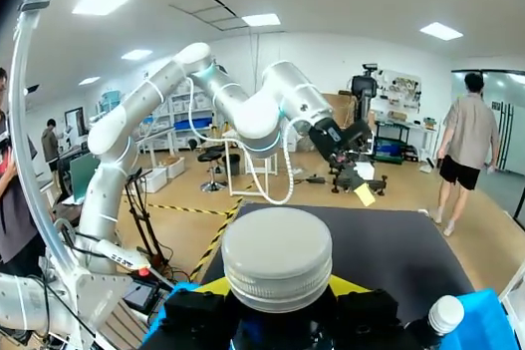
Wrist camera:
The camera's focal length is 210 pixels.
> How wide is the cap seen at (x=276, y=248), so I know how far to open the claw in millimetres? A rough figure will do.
40 mm
